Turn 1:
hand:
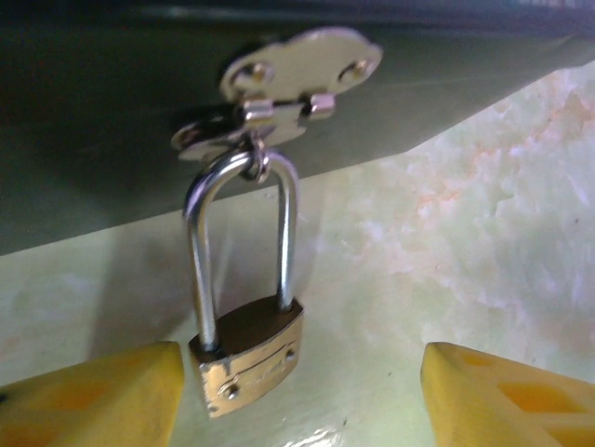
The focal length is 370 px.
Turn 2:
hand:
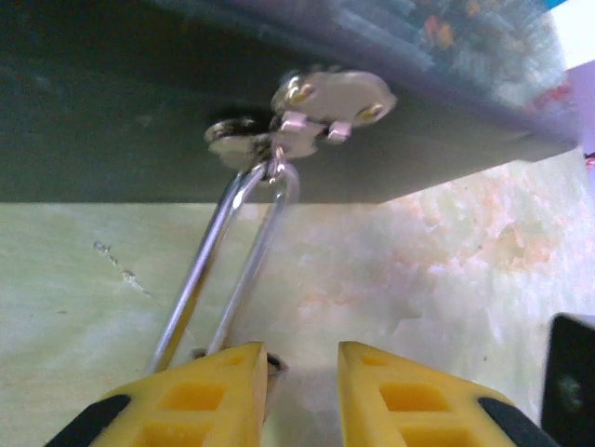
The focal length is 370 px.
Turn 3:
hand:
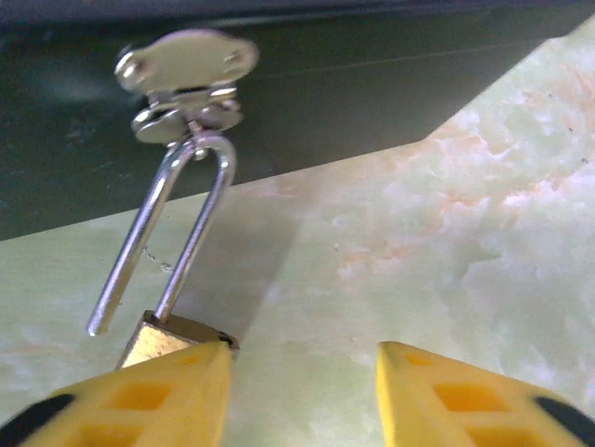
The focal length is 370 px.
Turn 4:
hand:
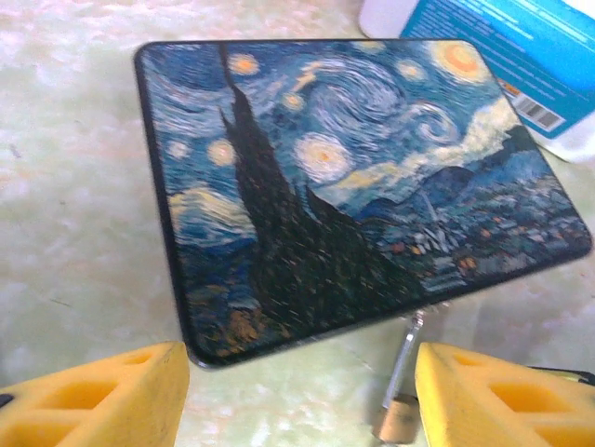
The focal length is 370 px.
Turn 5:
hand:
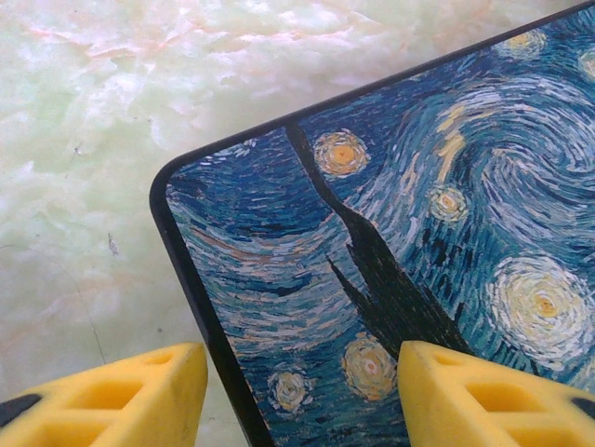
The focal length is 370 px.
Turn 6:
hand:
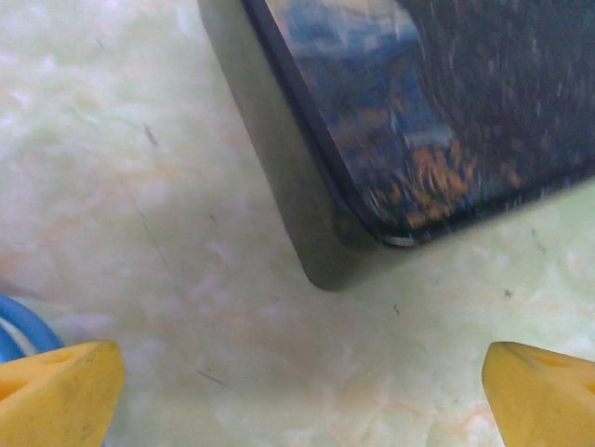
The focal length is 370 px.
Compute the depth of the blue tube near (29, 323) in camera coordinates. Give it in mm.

137

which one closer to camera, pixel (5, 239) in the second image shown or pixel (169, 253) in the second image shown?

pixel (5, 239) in the second image shown

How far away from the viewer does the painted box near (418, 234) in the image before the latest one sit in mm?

111

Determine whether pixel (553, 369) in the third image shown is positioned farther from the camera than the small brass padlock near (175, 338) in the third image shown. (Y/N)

Y

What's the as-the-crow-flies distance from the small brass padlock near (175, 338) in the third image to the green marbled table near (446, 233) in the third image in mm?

121

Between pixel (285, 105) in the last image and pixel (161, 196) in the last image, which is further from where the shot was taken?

pixel (161, 196) in the last image

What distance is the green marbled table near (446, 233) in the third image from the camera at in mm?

163

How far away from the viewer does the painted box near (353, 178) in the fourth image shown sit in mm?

197

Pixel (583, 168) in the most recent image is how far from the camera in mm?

86

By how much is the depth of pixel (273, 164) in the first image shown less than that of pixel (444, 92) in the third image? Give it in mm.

58

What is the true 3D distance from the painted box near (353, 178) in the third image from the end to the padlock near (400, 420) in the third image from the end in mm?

150

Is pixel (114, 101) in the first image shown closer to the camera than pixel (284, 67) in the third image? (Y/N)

Y

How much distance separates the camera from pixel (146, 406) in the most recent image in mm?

138

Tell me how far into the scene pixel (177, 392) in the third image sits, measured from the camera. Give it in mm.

66

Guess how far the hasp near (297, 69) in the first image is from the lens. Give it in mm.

43

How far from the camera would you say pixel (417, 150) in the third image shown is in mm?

170

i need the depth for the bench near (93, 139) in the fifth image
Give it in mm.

207

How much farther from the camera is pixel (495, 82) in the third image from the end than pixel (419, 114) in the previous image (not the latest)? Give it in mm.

134

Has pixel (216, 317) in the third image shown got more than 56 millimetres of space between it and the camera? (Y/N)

Y

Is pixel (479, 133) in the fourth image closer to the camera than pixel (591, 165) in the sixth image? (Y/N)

N

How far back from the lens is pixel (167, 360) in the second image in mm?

106

